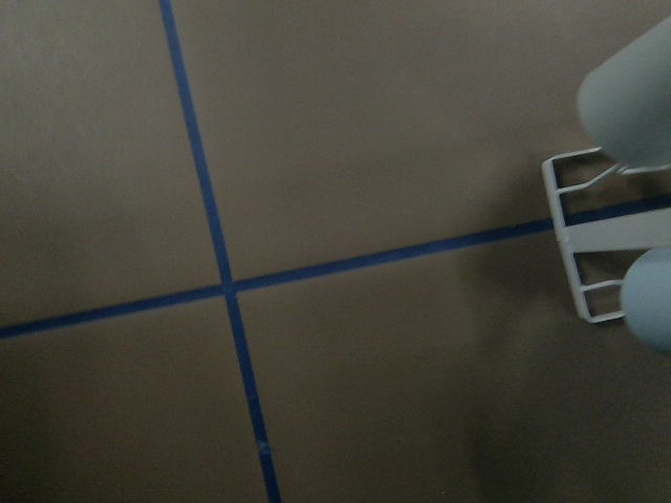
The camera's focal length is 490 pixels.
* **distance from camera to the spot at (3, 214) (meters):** 0.385
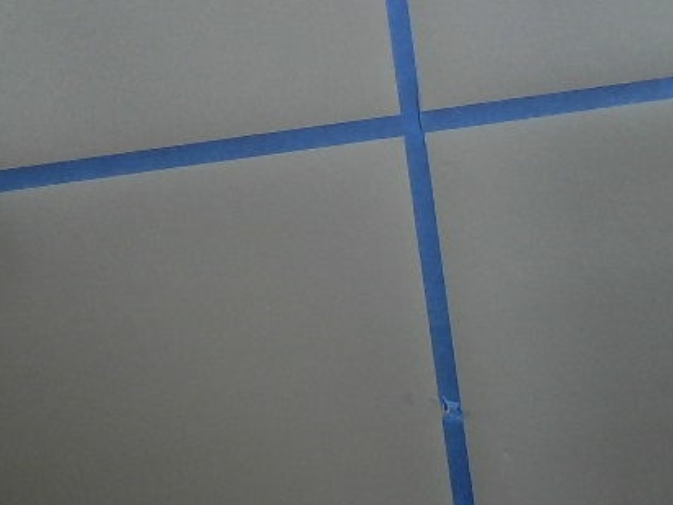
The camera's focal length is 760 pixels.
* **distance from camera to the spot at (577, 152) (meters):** 0.350
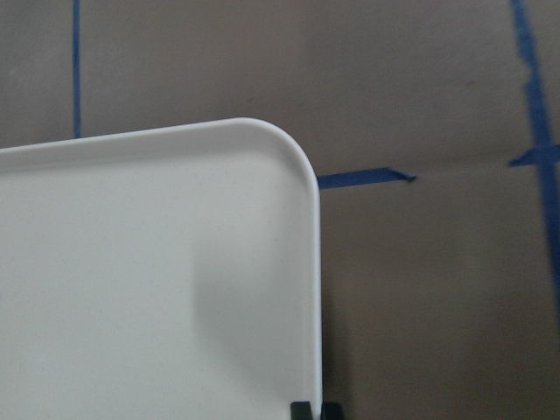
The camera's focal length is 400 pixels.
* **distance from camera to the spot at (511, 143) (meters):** 0.252
